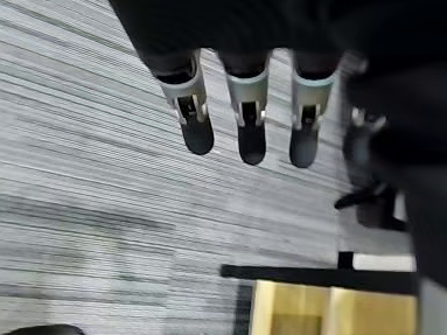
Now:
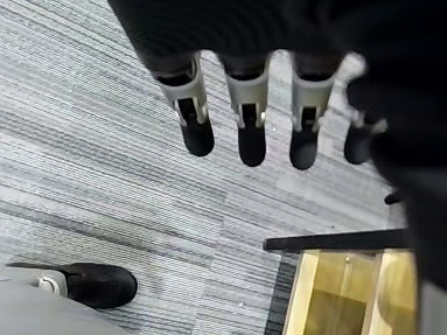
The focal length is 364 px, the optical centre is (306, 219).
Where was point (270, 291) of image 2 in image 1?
[230, 316]
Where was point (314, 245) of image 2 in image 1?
[267, 276]
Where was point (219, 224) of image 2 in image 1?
[171, 259]
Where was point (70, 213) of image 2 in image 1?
[1, 276]
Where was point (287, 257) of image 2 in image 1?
[244, 279]
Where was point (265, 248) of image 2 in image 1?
[221, 274]
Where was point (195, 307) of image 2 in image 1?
out of view
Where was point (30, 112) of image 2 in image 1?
out of view
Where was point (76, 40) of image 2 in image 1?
out of view
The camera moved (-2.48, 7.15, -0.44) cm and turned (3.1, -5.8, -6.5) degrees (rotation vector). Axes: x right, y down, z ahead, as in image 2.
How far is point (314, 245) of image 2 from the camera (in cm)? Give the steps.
Same point in image 1: (267, 276)
Lens distortion: small
With the camera's turn undone = (267, 276) rotated by (-3.1, 5.8, 6.5) degrees = (296, 293)
Parallax in y = 293 - 245 = 48 px
Pixels from centre = 293 - 219 = 74 px
Depth = (focal length × move down - pixels from centre × move ahead) / parallax = (364 × 7.15 - 74 × (-0.44)) / 48 = (2602.6 - (-32.56)) / 48 = 2635.16 / 48 = 54.9 cm
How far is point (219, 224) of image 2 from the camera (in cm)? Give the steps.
Same point in image 1: (171, 259)
Lens distortion: small
With the camera's turn undone = (171, 259) rotated by (-3.1, 5.8, 6.5) degrees = (206, 264)
Parallax in y = 264 - 224 = 40 px
Pixels from centre = 264 - 219 = 45 px
Depth = (focal length × move down - pixels from centre × move ahead) / parallax = (364 × 7.15 - 45 × (-0.44)) / 40 = (2602.6 - (-19.8)) / 40 = 2622.4 / 40 = 65.6 cm
